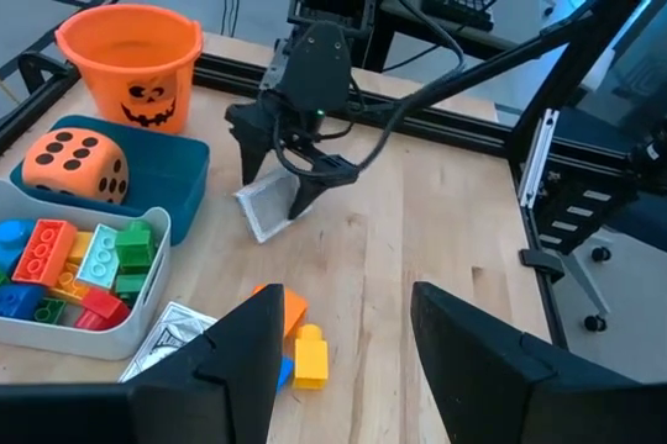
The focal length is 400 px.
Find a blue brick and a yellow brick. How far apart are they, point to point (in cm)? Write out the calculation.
Blue brick: pixel (12, 302), depth: about 34.8 cm
Yellow brick: pixel (311, 375), depth: about 36.7 cm
Offset across the image: about 27.2 cm
Depth offset = 36.7 - 34.8 = 1.9 cm
Distance = sqrt(offset across the image^2 + depth offset^2) = sqrt(27.2^2 + 1.9^2) = 27.3 cm
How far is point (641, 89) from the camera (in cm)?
134.7
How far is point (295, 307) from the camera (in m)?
0.409
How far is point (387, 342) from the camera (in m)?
0.434
